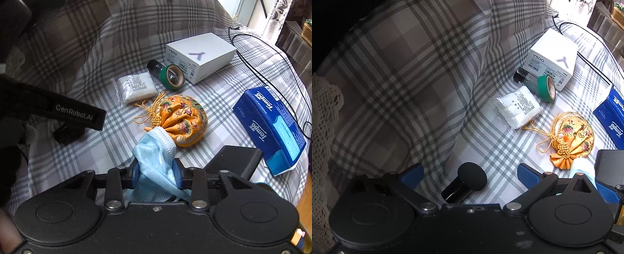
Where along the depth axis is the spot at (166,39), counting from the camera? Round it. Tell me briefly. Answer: I'd say 30 cm.
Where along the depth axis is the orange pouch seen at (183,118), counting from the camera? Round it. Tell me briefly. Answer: I'd say 20 cm.
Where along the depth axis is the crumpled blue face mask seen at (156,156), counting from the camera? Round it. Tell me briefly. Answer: I'd say 13 cm.
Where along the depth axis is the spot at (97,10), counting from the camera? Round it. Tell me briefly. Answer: I'd say 19 cm.
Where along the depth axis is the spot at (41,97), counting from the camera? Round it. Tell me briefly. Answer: I'd say 8 cm.
